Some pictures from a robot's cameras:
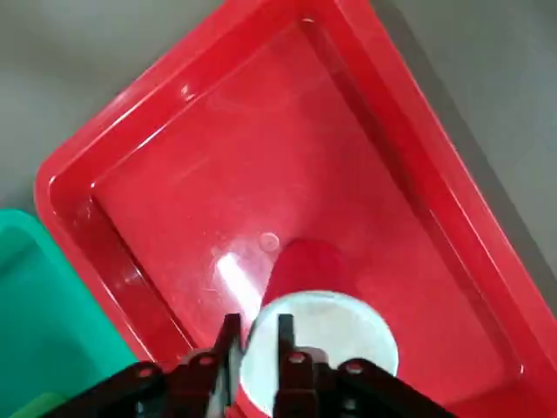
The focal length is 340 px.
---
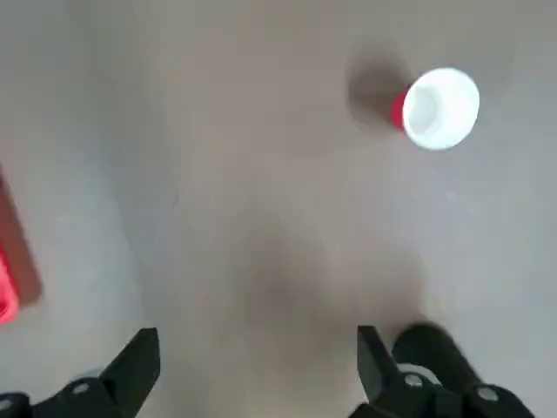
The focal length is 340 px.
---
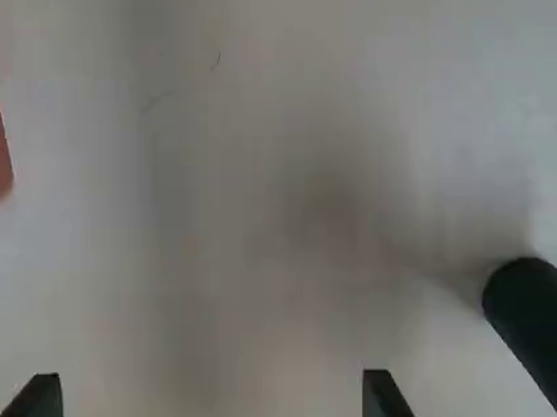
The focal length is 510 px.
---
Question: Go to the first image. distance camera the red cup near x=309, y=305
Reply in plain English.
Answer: Close to 15 centimetres.

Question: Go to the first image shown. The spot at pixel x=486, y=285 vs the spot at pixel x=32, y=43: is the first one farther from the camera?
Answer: no

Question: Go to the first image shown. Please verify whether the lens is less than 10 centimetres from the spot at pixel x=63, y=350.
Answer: no

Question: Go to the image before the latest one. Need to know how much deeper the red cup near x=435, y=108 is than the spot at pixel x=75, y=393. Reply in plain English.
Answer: Estimated 31 centimetres.

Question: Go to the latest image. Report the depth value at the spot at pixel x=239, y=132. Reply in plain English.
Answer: Roughly 53 centimetres from the viewpoint.

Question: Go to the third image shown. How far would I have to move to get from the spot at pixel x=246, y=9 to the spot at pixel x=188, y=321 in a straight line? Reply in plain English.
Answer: 35 centimetres or so.

